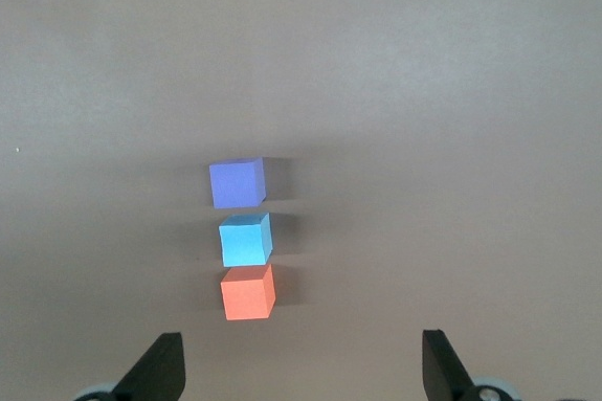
How far must you still advance to be level with the purple block near <238, 183>? (in mm)
=> I'd say 385 mm.
Which horizontal and vertical shift centers the end effector on the purple block near <238, 183>? (in mm)
=> Slide 109 mm to the left and 24 mm up.
The orange block near <248, 293> right of the gripper? Reply YES or NO.
=> NO
remaining TCP advance to the orange block near <248, 293>? (in mm)
=> About 400 mm.
Robot, how far forward along the approach axis is the blue block near <246, 241> from your fingertips? (in mm)
=> Something like 390 mm.
If I wanted my jaws lined up with the blue block near <246, 241>, how far would I slide sideways? (in mm)
=> It's 100 mm to the left.
